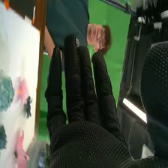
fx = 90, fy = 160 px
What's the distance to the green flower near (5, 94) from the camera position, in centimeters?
~18.1 cm
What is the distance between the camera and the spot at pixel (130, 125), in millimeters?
~2359 mm
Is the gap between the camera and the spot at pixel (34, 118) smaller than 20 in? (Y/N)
Y
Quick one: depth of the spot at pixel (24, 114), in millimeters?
~314 mm
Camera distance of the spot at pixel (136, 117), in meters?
~2.205 m
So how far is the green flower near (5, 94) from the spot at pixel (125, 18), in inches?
~64.6 in
